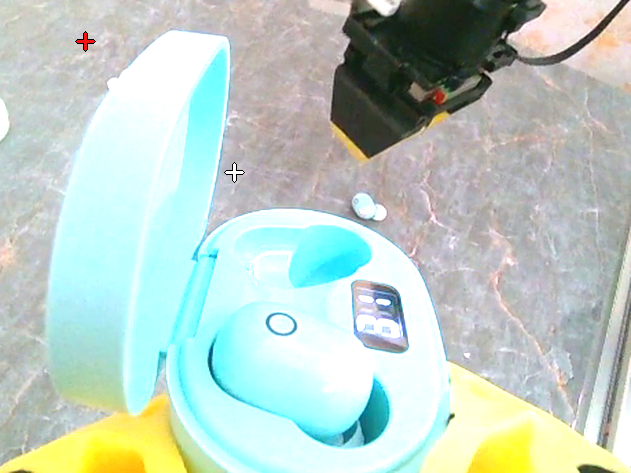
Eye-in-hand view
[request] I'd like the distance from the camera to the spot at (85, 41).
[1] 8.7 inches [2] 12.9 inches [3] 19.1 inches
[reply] 3
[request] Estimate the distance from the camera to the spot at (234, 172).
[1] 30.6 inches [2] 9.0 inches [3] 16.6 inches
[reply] 3
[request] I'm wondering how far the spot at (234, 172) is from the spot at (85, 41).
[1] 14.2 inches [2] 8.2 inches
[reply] 2
